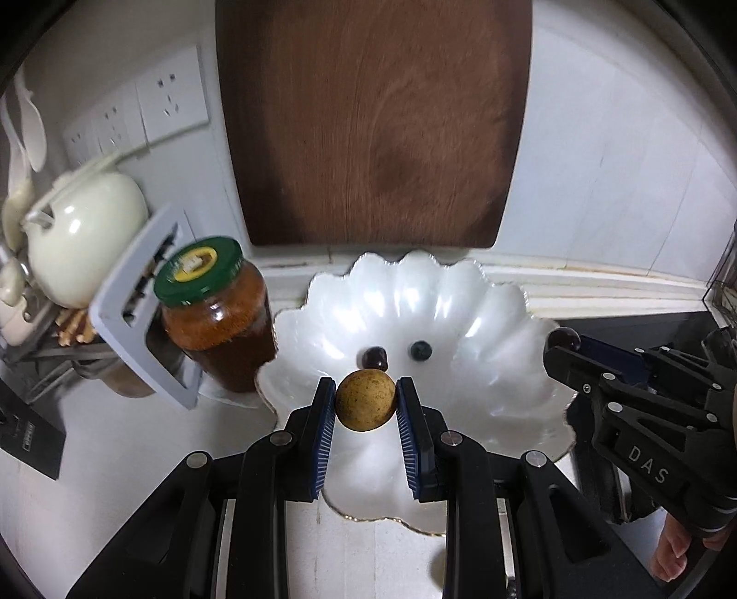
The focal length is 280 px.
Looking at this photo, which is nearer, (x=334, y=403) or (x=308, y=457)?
(x=308, y=457)

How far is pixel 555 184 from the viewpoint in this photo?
251 millimetres

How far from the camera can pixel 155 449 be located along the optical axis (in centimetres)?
22.3

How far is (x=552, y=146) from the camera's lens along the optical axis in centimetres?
21.7

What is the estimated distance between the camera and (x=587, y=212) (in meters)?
0.271

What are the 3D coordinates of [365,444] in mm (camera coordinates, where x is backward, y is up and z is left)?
(-232, -116, -1)

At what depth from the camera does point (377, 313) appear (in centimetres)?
31.7

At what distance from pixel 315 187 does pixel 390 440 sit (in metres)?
0.241

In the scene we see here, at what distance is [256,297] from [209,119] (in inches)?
7.56

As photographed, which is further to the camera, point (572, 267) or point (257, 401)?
point (572, 267)

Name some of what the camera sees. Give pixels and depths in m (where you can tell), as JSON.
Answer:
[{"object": "cream teapot", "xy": [83, 240]}, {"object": "dark cherry", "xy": [373, 357], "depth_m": 0.272}, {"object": "white scalloped bowl", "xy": [484, 332], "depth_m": 0.304}, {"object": "green-lidded jar", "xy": [217, 318], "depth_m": 0.199}, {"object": "brown-yellow round fruit", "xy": [365, 401], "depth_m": 0.106}, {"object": "blueberry", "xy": [421, 350], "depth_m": 0.287}]

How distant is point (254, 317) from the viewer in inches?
8.75

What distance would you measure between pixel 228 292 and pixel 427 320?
0.717 feet

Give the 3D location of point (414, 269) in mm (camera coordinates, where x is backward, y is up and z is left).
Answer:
(-323, 50, -57)

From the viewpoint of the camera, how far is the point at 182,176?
0.244 meters

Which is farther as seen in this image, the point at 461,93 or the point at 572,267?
the point at 572,267

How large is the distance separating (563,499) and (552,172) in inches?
12.96

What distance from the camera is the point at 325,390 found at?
104 mm
